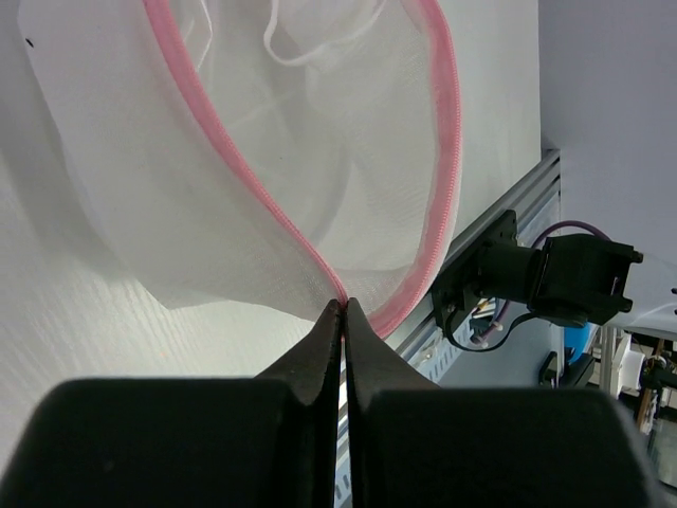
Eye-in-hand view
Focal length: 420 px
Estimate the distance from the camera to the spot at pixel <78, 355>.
7.5 inches.
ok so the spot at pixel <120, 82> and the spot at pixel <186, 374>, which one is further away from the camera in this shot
The spot at pixel <186, 374>.
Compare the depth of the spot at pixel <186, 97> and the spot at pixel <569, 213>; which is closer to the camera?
The spot at pixel <186, 97>.
